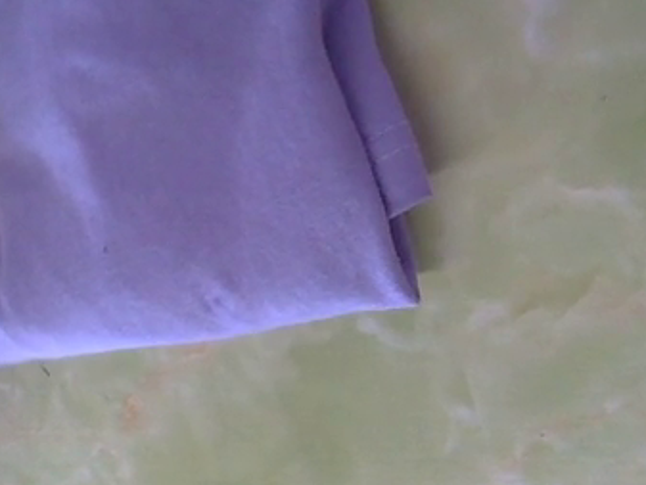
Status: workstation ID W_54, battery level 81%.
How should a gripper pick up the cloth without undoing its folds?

Grip all the folded layers together and lift slowly, keeping the cloth supported so it doesn't fall open.

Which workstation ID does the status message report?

The status message reports workstation ID W_54.

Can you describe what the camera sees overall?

A piece of purple fabric, folded into layers, lies on a flat surface and fills the upper left of the view. The surface is pale green with a mottled, marble-like pattern and some faint orange and whitish patches. Nothing else is resting on it in view.

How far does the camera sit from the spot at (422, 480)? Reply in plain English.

The spot at (422, 480) sits 211 millimeters from the camera.

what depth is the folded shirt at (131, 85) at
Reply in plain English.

The z-distance from the camera to the folded shirt at (131, 85) is 239 millimeters.

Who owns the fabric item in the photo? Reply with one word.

Unknown

